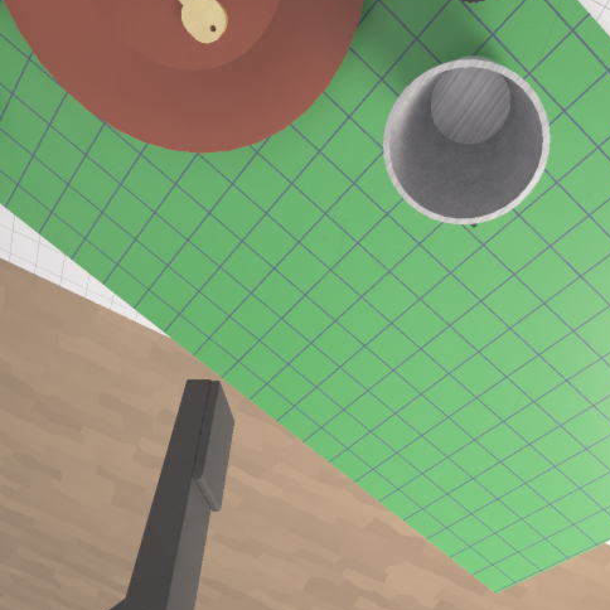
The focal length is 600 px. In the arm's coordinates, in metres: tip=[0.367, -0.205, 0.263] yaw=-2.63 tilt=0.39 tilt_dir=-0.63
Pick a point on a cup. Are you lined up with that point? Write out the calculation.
Cup: pixel (466, 141)
Spot straight below the gripper: (468, 112)
Gap right in the image ≈ 0.001 m
Gap up in the image ≈ -0.017 m
Image right, in the arm's axes = (cos(yaw), sin(yaw)) = (cos(-2.63), sin(-2.63)) = (-0.872, -0.490)
Image up, in the arm's axes = (-sin(yaw), cos(yaw)) = (0.490, -0.872)
Move = gap right × image right + gap up × image up = 0.001 × (-0.872, -0.490) + (-0.017) × (0.490, -0.872) = (-0.009, 0.014) m
New position = tip + move = (0.367, -0.205) + (-0.009, 0.014) = (0.358, -0.191) m
Distance to move = √((-0.009)² + 0.014²) = 0.017 m
Lined up (within 0.02 m)? 0.017 < 0.02, so yes
